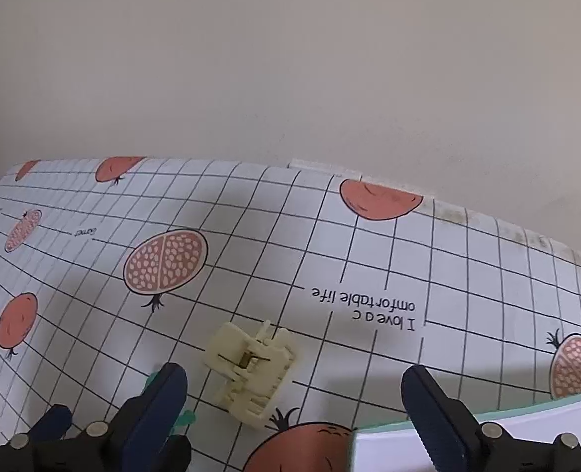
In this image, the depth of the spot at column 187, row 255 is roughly 21.8 cm.
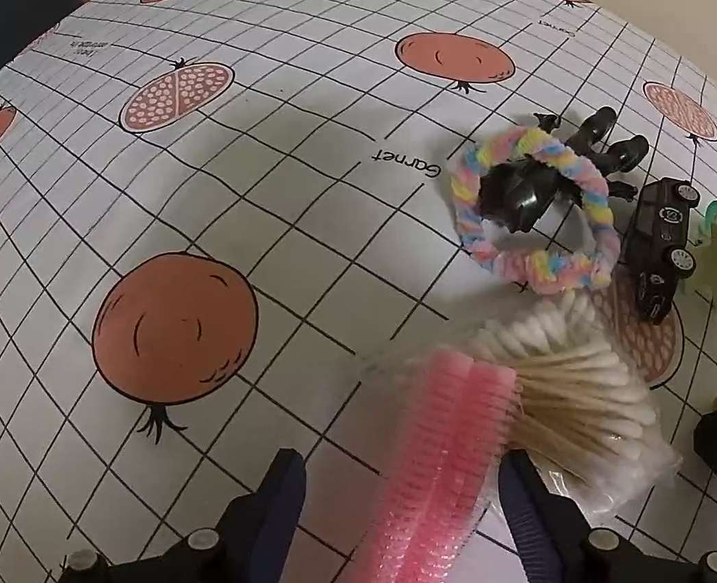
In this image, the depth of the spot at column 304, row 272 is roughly 15.6 cm.
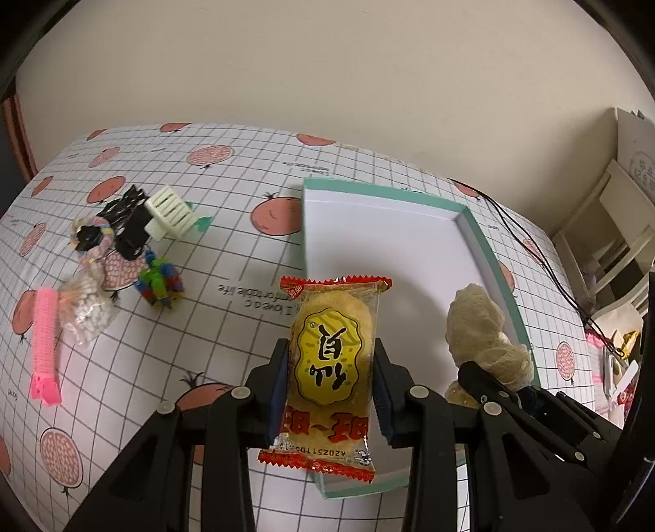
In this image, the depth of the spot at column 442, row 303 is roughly 23.5 cm.
